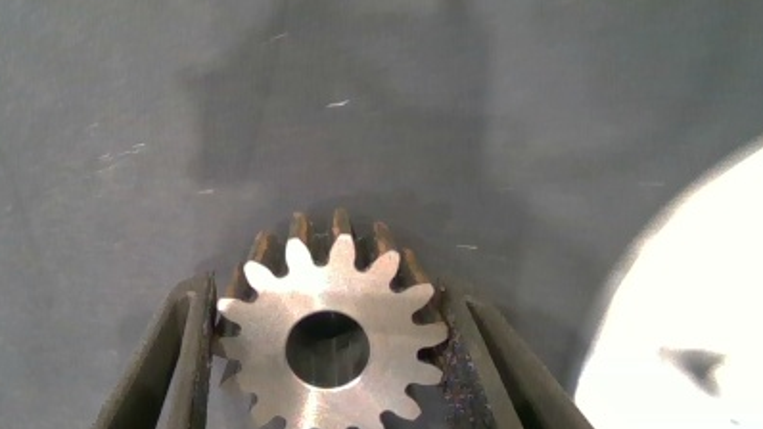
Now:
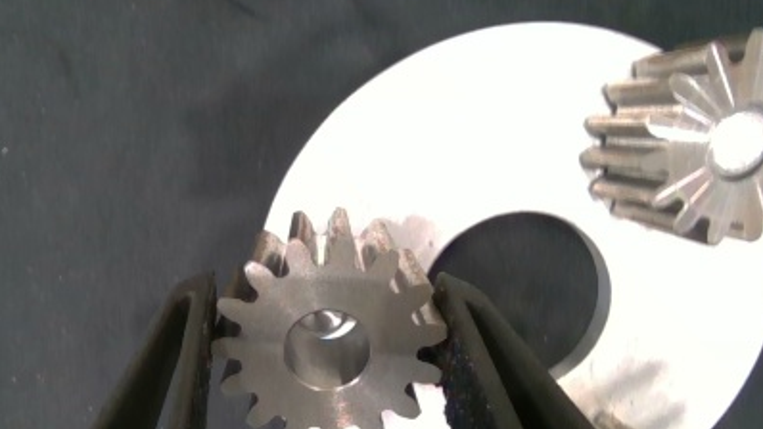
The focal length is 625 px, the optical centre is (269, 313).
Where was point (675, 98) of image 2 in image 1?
out of view
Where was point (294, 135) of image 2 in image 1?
[726, 148]
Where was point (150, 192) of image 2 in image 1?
[518, 185]
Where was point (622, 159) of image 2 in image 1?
out of view
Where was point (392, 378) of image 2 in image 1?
moved
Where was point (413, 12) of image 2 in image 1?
out of view
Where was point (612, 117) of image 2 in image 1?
out of view
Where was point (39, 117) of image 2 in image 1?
[409, 62]
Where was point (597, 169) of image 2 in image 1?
out of view
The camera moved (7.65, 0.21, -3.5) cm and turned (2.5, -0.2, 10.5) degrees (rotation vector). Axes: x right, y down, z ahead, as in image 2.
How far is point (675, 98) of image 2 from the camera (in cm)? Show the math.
In image 1: out of view, so can't triangulate
Estimated depth: about 12.9 cm
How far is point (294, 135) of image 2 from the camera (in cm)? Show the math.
In image 1: (726, 148)
Lens distortion: small
Without the rotation = (726, 148) rotated by (-2.5, 0.2, -10.5) degrees = (688, 97)
Disparity in x = 688 - 294 = 394 px
Pixels from centre = 688 - 269 = 419 px
Depth = (focal length * move right - pixels from centre * move ahead) / disparity = (625 * 7.65 - 419 * (-3.5)) / 394 = (4781.25 - (-1466.5)) / 394 = 6247.75 / 394 = 15.9 cm
